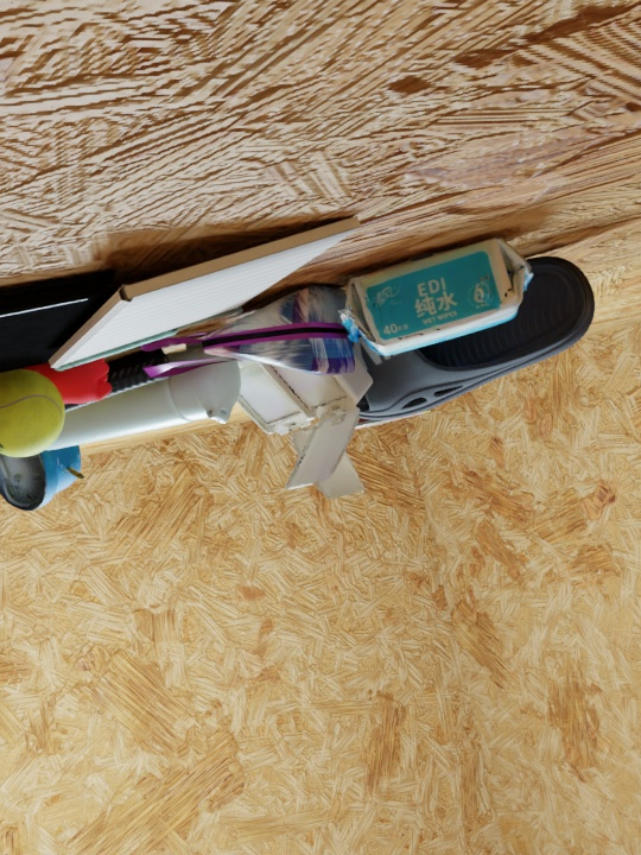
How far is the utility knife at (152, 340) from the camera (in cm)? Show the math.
Edges: (50, 367), (248, 312)
Physical size across the line of sight: about 15.4 cm
Size in the image = sqrt((248 - 50)^2 + (367 - 312)^2) = 205 px
Focal length: about 1090 px
Depth = focal length * physical size / size in the image = 1090 * 15.4 / 205 = 81.9 cm
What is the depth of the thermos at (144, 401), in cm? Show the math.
Edges: (46, 449), (240, 392)
Physical size across the line of sight: about 18.6 cm
Size in the image = sqrt((240 - 46)^2 + (449 - 392)^2) = 202 px
Depth = focal length * physical size / size in the image = 1090 * 18.6 / 202 = 100.4 cm
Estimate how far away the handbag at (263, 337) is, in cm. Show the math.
Edges: (143, 368), (355, 364)
Physical size across the line of sight: about 17.0 cm
Size in the image = sqrt((355 - 143)^2 + (368 - 364)^2) = 212 px
Depth = focal length * physical size / size in the image = 1090 * 17.0 / 212 = 87.4 cm
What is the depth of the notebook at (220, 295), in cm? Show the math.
Edges: (49, 364), (357, 219)
Physical size across the line of sight: about 20.8 cm
Size in the image = sqrt((357 - 49)^2 + (364 - 219)^2) = 340 px
Depth = focal length * physical size / size in the image = 1090 * 20.8 / 340 = 66.7 cm
